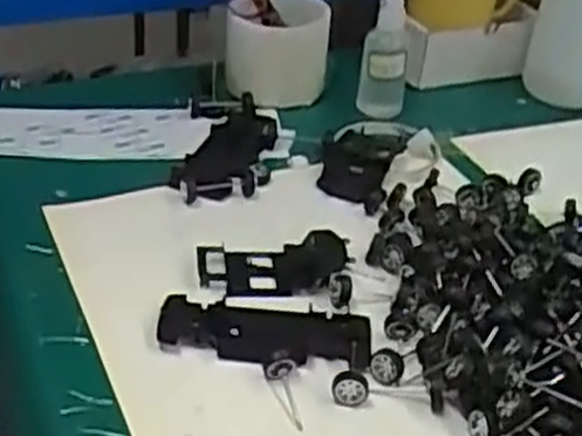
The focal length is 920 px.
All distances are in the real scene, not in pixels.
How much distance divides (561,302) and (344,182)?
0.227 metres

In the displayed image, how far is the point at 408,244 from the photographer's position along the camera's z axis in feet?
1.985

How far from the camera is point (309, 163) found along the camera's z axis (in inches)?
28.04

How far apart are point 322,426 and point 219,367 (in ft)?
0.226

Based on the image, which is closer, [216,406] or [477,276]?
[216,406]

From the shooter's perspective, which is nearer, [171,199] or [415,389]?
[415,389]

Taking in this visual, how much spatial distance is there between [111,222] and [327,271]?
0.506ft

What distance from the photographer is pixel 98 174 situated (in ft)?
2.345

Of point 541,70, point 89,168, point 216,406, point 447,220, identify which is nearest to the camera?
point 216,406

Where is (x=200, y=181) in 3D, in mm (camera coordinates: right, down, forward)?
(-66, -27, 672)

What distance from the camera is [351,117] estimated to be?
0.793 metres

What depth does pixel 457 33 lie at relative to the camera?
839mm

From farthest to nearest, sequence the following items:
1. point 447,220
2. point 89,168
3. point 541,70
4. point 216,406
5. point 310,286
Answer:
point 541,70 → point 89,168 → point 447,220 → point 310,286 → point 216,406

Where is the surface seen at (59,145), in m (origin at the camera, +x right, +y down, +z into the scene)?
(-0.188, -0.059, 0.737)

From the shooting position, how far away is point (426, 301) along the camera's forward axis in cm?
55.9

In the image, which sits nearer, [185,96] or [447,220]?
[447,220]

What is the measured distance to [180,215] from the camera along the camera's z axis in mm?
644

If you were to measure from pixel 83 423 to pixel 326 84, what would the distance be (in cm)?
41.6

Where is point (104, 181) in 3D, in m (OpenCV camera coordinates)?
(-0.146, -0.029, 0.714)

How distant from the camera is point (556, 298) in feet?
1.683

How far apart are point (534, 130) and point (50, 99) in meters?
0.410

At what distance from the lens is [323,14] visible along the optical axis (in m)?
0.764

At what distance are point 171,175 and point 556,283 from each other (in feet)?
0.946
